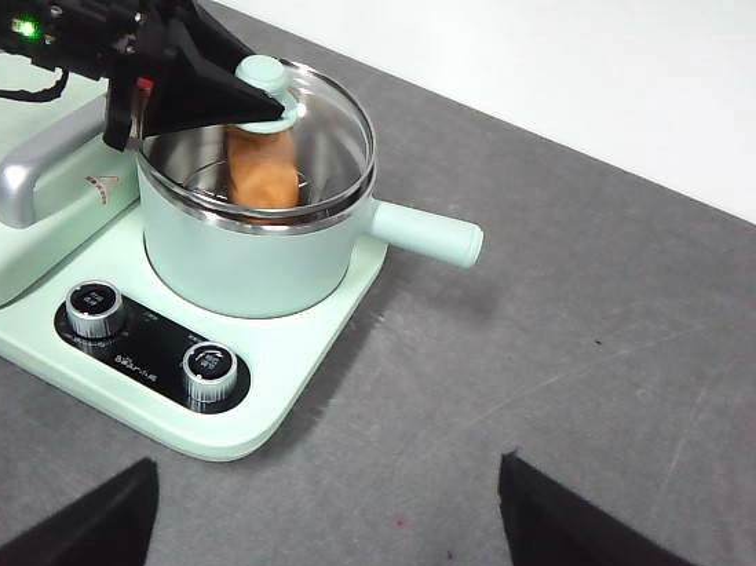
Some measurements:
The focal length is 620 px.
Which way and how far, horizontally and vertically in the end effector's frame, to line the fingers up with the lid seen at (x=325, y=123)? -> It's 0.001m left and 0.049m up.
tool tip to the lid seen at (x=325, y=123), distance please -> roughly 0.353m
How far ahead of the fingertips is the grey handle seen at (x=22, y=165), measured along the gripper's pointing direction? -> Close to 0.283m.
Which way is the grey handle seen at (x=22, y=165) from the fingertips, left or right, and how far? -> Around 0.184m left.
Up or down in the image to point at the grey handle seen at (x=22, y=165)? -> The gripper should go up.
